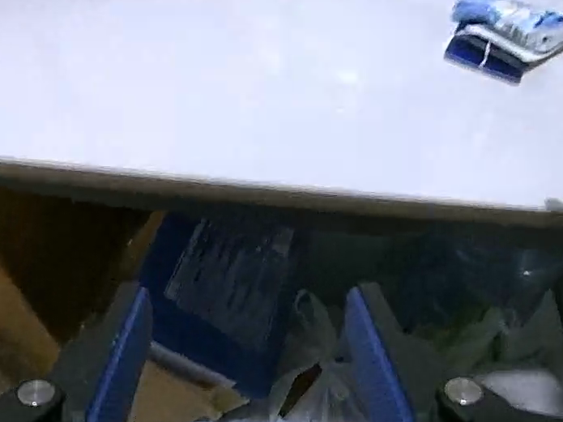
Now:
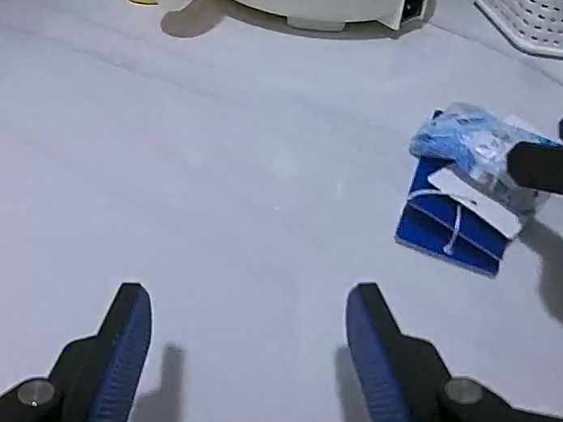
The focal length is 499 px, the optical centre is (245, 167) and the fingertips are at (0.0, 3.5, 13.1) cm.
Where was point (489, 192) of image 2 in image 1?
[510, 37]
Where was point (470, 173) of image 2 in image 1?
[495, 25]
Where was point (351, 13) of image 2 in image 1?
out of view
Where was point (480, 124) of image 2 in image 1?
out of view
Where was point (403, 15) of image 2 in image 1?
out of view
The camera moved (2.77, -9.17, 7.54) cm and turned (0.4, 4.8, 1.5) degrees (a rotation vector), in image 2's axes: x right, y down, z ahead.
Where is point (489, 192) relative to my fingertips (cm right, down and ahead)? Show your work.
Match in image 1: (510, 37)
Lens distortion: too large to triangulate
Depth ≈ 20.4 cm
Right of the camera ≈ 11.0 cm
Down from the camera ≈ 1.1 cm
Offset = (right, down, depth) - fingertips = (11.0, 1.1, 20.4) - (0.0, 3.5, 13.1) = (11.0, -2.4, 7.3) cm
Between the fingers? no
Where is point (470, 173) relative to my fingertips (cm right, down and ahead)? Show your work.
Match in image 1: (495, 25)
Lens distortion: too large to triangulate
Depth ≈ 20.9 cm
Right of the camera ≈ 10.2 cm
Down from the camera ≈ 0.3 cm
Offset = (right, down, depth) - fingertips = (10.2, 0.3, 20.9) - (0.0, 3.5, 13.1) = (10.2, -3.2, 7.8) cm
Between the fingers? no
